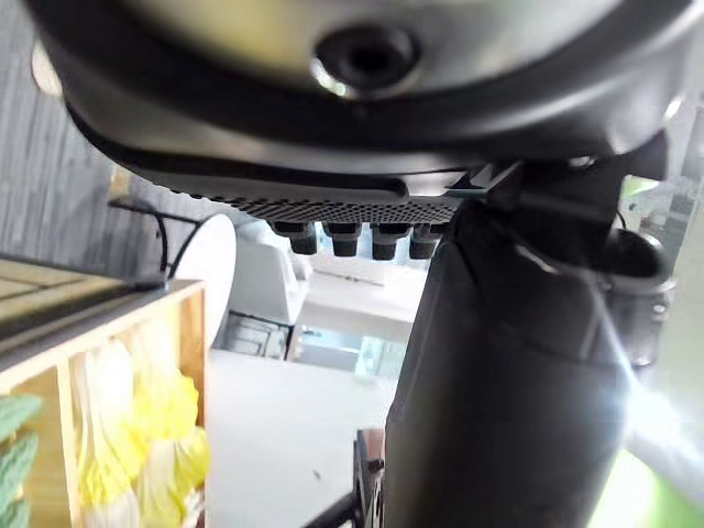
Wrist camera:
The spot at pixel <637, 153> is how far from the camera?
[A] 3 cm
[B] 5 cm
B

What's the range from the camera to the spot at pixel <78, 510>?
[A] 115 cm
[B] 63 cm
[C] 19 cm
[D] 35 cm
D

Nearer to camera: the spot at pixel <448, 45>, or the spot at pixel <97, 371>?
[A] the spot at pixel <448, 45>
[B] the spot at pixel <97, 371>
A

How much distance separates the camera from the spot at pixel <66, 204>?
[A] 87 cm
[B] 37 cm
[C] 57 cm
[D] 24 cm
A

